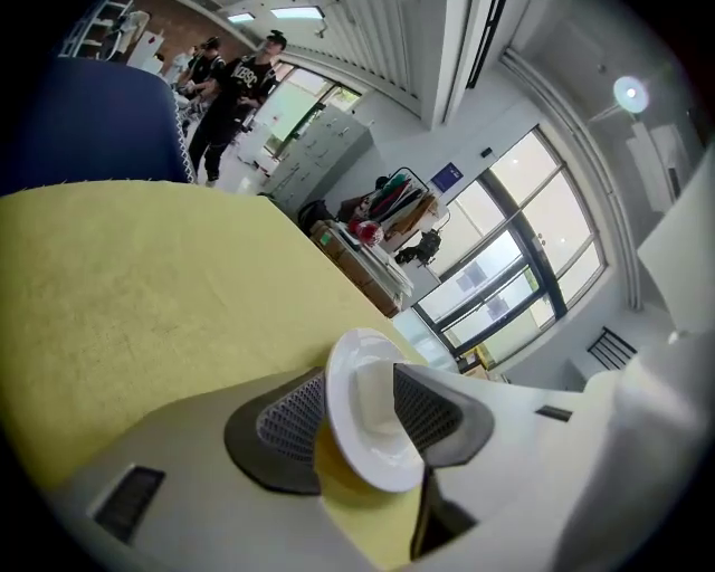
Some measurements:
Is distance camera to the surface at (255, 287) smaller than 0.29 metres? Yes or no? Yes
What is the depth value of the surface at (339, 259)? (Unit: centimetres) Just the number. 173.9
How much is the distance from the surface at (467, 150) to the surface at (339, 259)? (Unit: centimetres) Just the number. 266.3
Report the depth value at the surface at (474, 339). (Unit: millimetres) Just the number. 3028
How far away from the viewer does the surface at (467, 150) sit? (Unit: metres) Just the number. 1.969
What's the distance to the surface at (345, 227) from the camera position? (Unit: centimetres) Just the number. 184.7
